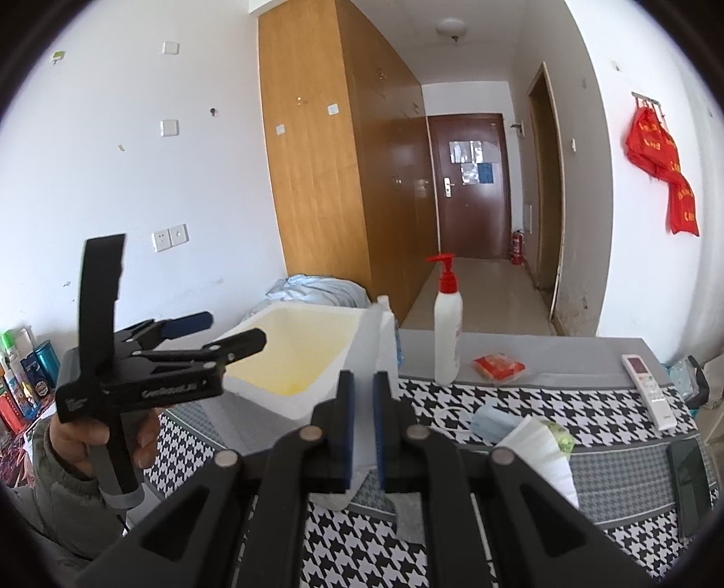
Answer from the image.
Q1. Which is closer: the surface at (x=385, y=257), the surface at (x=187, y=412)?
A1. The surface at (x=187, y=412).

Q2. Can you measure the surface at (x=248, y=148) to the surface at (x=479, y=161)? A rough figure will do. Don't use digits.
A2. Ten feet.

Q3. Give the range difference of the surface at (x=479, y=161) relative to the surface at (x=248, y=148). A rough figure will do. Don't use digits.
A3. Six feet.

